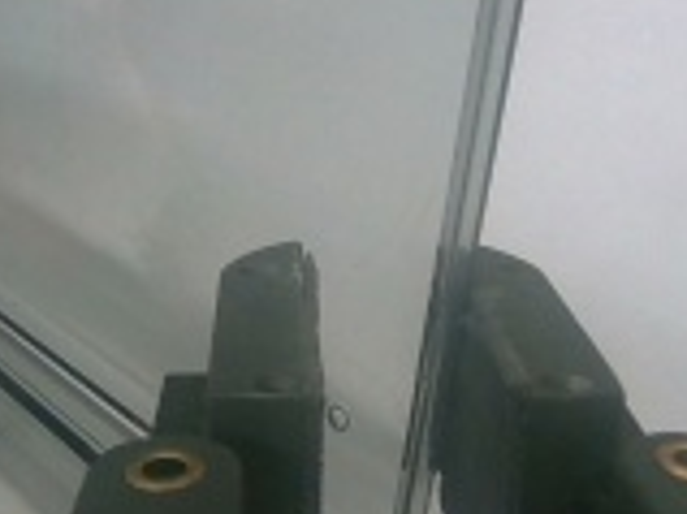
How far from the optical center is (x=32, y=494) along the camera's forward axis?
0.606 ft

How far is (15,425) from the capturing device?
199 mm

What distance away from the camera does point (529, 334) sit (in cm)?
8.5

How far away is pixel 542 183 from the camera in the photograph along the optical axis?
0.204m

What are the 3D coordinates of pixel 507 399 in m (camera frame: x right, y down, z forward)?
(0.013, 0.012, 0.077)

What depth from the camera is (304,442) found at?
0.075 metres

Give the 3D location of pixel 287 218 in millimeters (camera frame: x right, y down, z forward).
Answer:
(-6, -4, 102)

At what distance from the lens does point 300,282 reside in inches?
3.67

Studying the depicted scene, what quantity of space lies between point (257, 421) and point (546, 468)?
24mm

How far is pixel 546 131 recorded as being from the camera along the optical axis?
0.214 metres

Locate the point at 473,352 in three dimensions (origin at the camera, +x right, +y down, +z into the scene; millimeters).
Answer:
(12, 9, 89)

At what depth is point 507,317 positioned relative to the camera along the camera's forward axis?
8.9 cm

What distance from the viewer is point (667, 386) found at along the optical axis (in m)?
0.163
